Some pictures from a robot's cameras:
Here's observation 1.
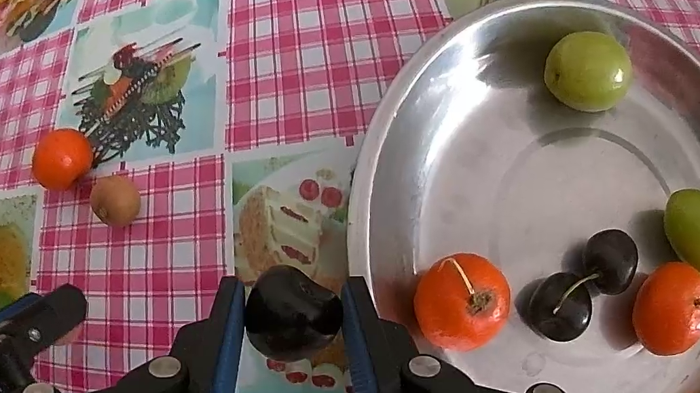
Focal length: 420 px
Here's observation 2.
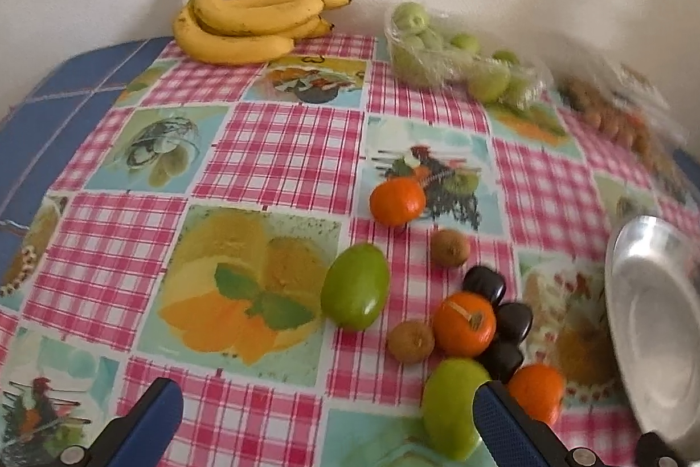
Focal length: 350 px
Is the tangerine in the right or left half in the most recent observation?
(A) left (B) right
B
